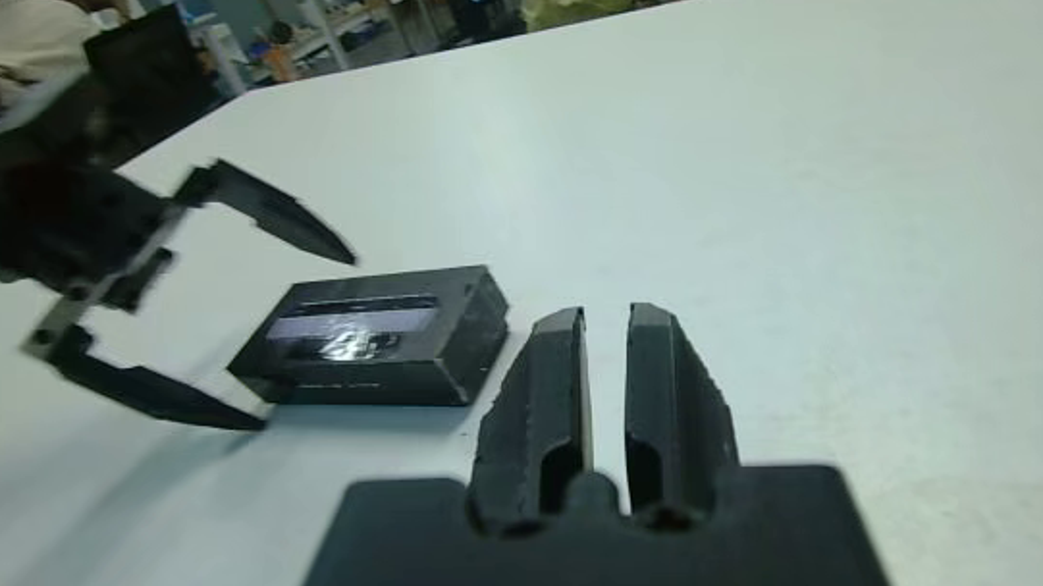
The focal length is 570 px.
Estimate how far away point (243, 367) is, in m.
0.251
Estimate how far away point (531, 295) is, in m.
0.279
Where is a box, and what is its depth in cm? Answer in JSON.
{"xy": [398, 340], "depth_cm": 22.9}
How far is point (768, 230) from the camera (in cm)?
27.2
